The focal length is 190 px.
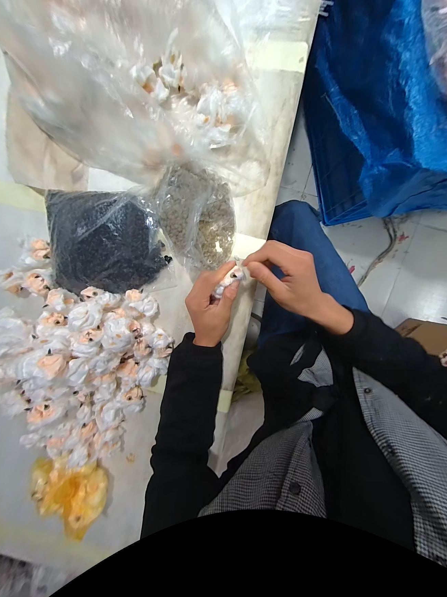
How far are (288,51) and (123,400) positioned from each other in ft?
2.266

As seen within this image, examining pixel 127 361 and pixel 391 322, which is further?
pixel 391 322

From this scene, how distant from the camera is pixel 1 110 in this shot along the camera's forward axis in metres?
0.378

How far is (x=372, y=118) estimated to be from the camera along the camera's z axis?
57.5cm

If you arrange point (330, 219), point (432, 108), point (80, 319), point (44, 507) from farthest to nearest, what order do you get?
point (330, 219) > point (432, 108) > point (44, 507) > point (80, 319)

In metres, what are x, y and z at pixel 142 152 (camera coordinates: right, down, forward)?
(-0.144, -0.260, 0.343)

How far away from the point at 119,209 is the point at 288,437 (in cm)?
46.9

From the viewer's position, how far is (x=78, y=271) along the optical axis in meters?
0.355

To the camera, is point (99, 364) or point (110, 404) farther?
point (110, 404)

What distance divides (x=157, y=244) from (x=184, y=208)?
0.279ft

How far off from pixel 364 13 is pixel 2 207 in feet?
3.406

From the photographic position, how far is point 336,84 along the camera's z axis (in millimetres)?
662

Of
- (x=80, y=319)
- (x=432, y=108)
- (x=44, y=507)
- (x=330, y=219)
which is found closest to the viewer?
(x=80, y=319)

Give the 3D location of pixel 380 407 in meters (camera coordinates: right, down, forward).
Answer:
(0.216, 0.150, 0.268)

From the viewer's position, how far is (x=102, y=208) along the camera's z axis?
1.102 feet

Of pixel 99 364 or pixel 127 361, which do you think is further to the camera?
pixel 127 361

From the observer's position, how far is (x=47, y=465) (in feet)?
1.281

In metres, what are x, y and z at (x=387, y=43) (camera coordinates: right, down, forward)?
(0.411, -0.638, 0.485)

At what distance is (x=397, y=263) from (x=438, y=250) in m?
0.268

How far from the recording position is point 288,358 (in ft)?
1.479

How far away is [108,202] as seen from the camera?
33.9 cm

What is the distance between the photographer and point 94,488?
398 millimetres

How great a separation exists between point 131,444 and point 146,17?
2.345 feet
